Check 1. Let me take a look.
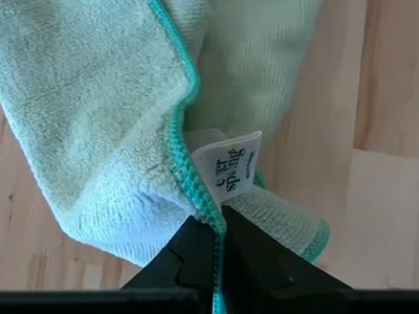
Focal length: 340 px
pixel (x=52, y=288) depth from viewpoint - 17.6 centimetres.
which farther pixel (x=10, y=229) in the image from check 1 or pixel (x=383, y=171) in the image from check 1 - Pixel (x=383, y=171) in the image from check 1.
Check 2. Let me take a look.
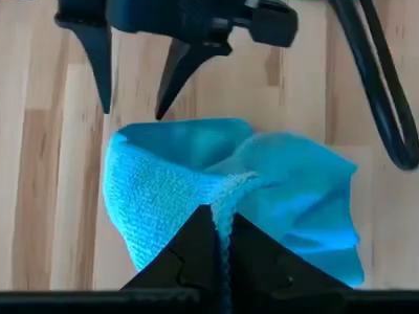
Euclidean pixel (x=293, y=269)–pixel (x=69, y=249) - 31.7 centimetres.
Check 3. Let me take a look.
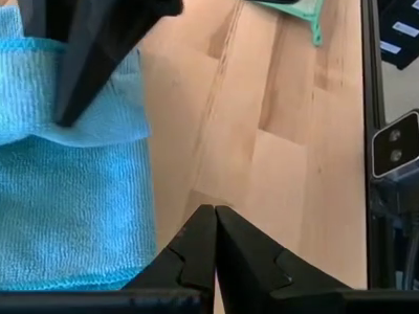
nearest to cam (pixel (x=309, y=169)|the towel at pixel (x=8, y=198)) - The towel at pixel (x=8, y=198).
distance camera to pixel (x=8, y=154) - 19.0 centimetres.
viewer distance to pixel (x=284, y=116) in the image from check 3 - 28.9 centimetres.
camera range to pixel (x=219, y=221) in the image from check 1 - 9.0 centimetres.
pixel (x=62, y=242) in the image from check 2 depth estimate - 33.2 centimetres.
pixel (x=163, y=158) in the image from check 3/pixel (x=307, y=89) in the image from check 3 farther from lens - Pixel (x=307, y=89) in the image from check 3.
